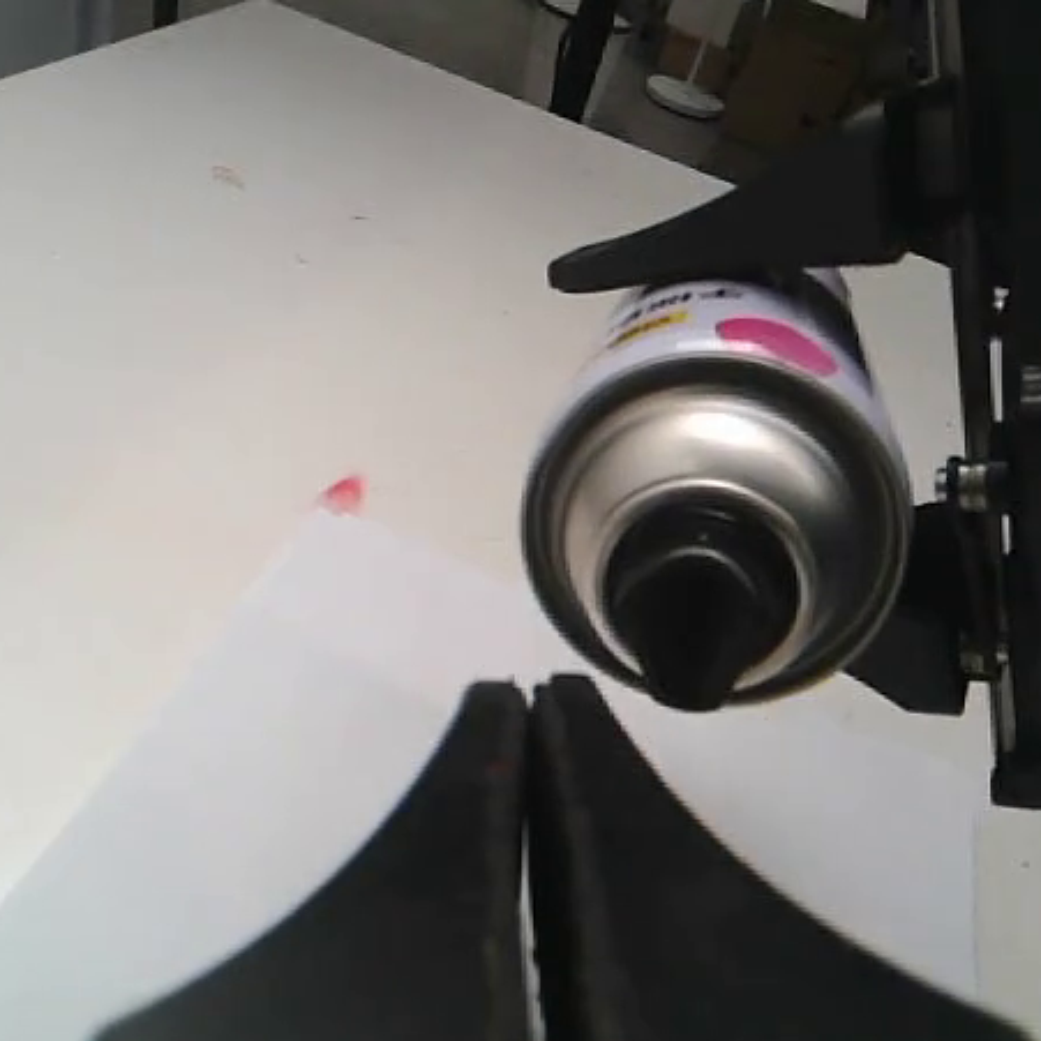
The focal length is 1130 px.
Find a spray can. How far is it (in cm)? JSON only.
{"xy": [719, 502], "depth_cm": 15.3}
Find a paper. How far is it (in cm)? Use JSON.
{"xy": [298, 732], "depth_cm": 31.6}
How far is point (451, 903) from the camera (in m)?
0.07
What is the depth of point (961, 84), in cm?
17.8
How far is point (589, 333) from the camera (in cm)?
56.2
